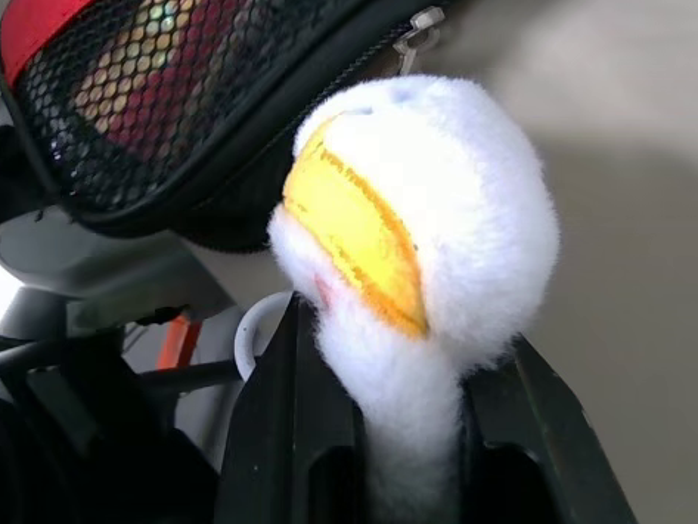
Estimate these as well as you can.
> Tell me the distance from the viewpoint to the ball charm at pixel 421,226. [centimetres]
6.1
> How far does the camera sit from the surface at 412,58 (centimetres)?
13.0
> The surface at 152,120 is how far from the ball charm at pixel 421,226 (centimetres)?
9.8
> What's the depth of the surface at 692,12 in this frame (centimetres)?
11.6
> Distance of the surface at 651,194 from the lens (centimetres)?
11.6
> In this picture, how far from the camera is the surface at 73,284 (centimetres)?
33.2
